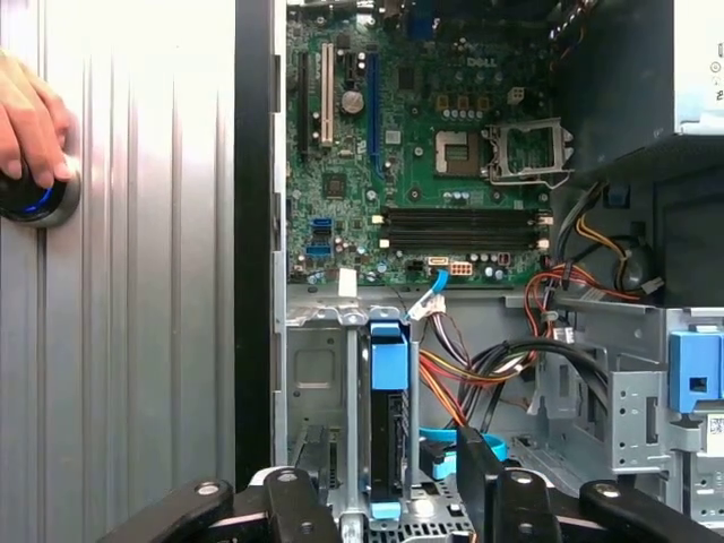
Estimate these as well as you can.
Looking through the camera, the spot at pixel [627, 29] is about 31.2 centimetres away.
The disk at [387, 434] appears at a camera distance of 26.6 centimetres.
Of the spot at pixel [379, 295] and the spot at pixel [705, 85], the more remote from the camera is the spot at pixel [379, 295].
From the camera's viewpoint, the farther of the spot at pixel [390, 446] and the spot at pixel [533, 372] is the spot at pixel [533, 372].
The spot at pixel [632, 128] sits 30.8 centimetres from the camera.
